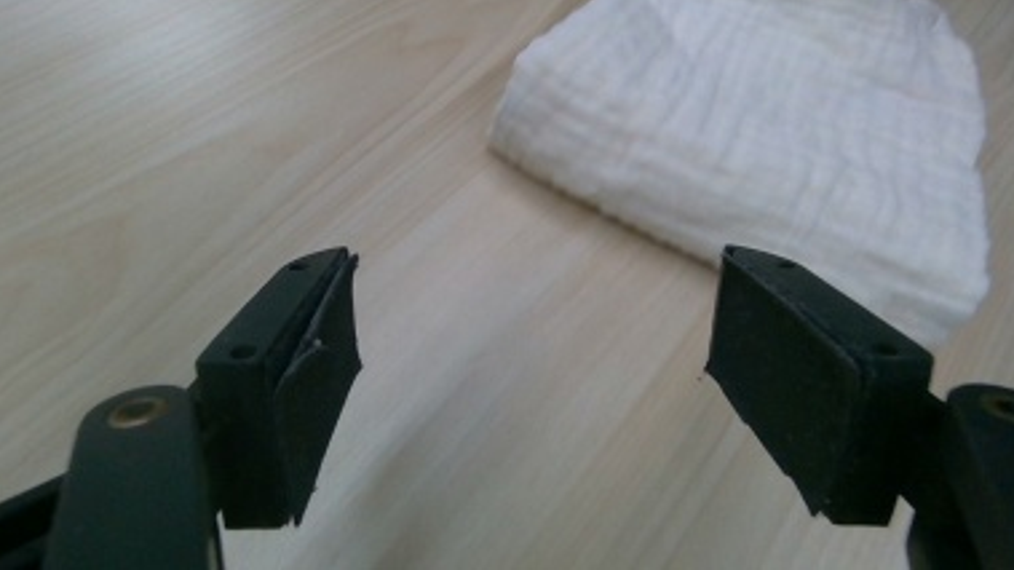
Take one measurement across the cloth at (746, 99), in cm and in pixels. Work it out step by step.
Physical size ≈ 14.9 cm
Edge pixels: (557, 26), (979, 189)
Size in pixels = √((979 - 557)² + (189 - 26)²) = 452 px
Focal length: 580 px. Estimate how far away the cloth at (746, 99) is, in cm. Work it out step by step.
Depth = focal length × physical size / size in pixels = 580 × 14.9 / 452 = 19.1 cm
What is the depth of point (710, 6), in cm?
23.0
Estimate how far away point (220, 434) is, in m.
0.068
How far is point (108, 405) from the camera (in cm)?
6.7
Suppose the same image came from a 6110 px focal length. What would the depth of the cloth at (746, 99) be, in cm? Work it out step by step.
Depth = focal length × physical size / size in pixels = 6110 × 14.9 / 452 = 201.4 cm
